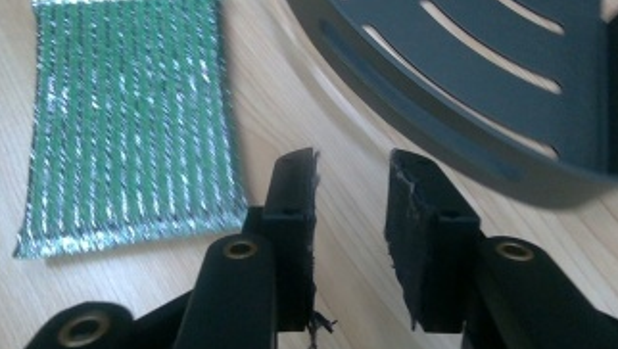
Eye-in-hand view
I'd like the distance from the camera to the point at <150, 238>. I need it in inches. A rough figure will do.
About 7in from the camera.
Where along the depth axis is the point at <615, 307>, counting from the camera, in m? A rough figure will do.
Its depth is about 0.18m.
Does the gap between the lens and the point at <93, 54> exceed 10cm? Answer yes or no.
yes
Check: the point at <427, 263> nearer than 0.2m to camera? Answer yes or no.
yes
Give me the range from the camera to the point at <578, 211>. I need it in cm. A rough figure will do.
20cm.
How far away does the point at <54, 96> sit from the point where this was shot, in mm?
Close to 196mm.
